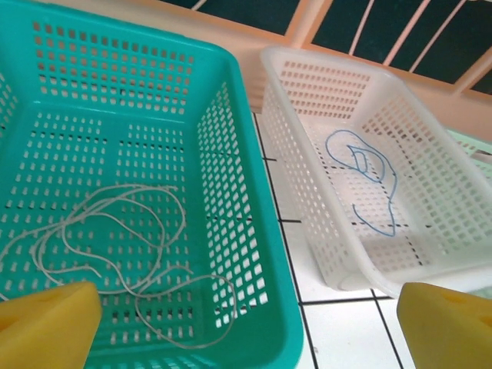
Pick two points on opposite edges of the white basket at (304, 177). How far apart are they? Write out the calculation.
Physical span ~ 25.3 cm
Opposite edges: (285, 172), (477, 170)
Apparent span = sqrt((477 - 285)**2 + (172 - 170)**2) = 192 px
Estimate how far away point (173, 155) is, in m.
0.374
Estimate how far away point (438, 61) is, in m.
0.508
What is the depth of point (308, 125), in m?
0.506
